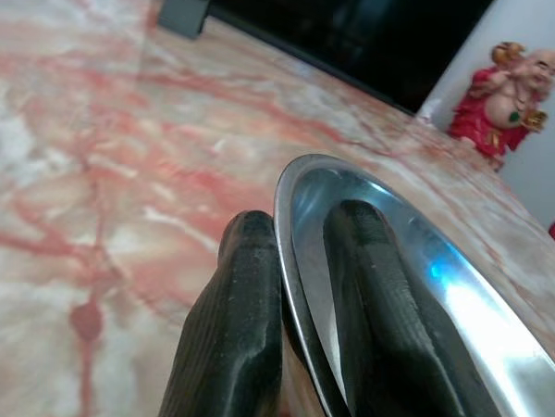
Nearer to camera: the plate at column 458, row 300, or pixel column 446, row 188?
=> the plate at column 458, row 300
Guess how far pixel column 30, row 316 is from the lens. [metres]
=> 0.165m
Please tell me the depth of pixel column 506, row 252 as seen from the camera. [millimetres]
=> 475mm
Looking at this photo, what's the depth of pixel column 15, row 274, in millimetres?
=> 177mm
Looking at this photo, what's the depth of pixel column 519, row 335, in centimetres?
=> 20.0cm
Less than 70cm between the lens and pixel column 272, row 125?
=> yes
